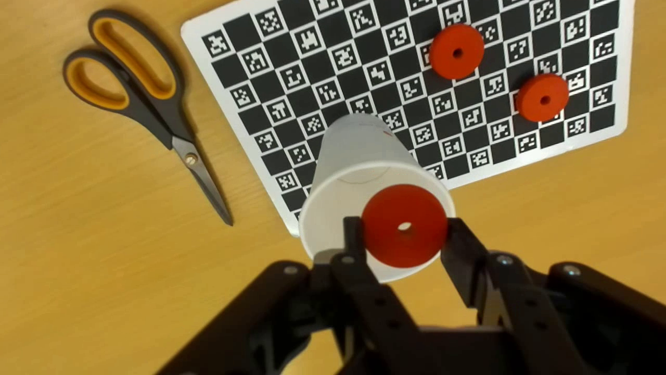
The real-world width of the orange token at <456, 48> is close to 1.5 in.
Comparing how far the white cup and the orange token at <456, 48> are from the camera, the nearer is the white cup.
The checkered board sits 10.7 in from the camera.
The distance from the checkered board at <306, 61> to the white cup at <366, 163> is 5.3 in.
